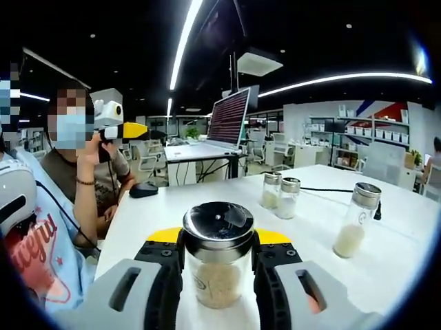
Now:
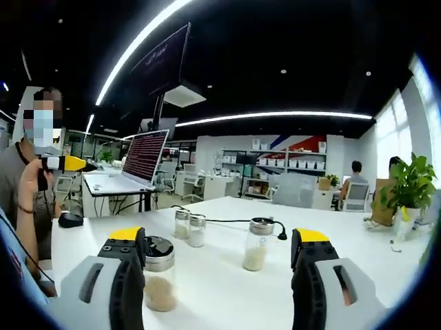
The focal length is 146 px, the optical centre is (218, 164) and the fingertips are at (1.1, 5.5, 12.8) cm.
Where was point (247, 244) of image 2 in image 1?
[344, 219]
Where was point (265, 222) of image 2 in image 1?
[371, 189]
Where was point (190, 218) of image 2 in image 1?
[282, 182]
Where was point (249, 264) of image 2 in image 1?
[341, 247]
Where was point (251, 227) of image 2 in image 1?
[355, 195]
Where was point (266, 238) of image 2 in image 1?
[366, 214]
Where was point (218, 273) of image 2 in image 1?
[304, 255]
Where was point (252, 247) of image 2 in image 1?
[348, 225]
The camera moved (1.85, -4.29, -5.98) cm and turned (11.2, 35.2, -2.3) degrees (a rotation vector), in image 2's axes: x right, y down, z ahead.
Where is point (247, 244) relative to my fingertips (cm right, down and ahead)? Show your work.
Same point in image 1: (344, 219)
Lens distortion: too large to triangulate
Depth by eye ≈ 28.2 cm
Right of the camera ≈ 6.3 cm
Down from the camera ≈ 17.6 cm
From the fingertips = (right, down, depth) − fingertips = (6.3, 17.6, 28.2) − (1.1, 5.5, 12.8) = (5.2, 12.1, 15.4) cm
Between the fingers? no
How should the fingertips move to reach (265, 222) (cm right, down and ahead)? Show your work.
Same point in image 1: (371, 189)
Lens distortion: too large to triangulate
Depth by eye ≈ 27.7 cm
Right of the camera ≈ 9.8 cm
Down from the camera ≈ 12.0 cm
From the fingertips = (right, down, depth) − fingertips = (9.8, 12.0, 27.7) − (1.1, 5.5, 12.8) = (8.7, 6.5, 14.9) cm
Between the fingers? no
